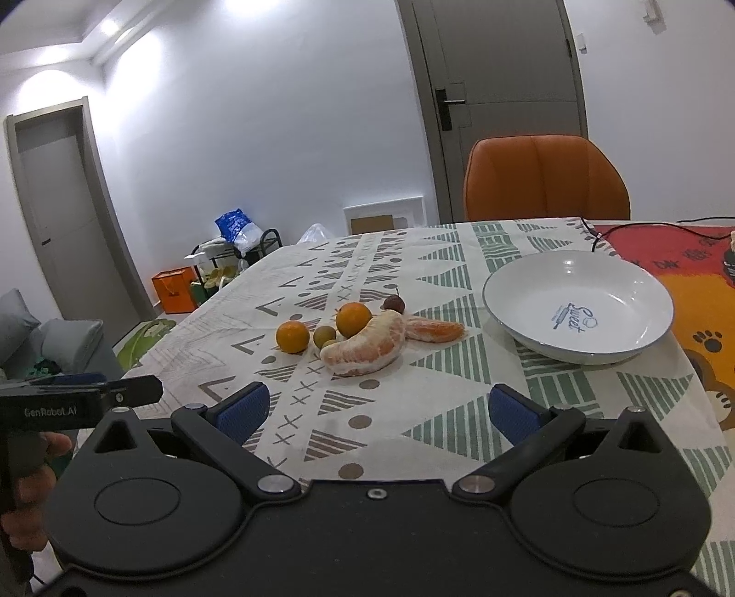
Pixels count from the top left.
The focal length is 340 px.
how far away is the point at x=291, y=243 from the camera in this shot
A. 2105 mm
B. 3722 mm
A
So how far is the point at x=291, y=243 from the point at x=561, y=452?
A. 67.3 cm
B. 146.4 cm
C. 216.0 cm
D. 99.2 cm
C
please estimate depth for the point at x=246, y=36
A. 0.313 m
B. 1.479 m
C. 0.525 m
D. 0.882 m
B
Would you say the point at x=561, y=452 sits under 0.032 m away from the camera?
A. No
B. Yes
A
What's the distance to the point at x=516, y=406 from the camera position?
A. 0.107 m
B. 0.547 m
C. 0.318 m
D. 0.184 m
A
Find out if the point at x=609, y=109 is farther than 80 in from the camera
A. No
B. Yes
A
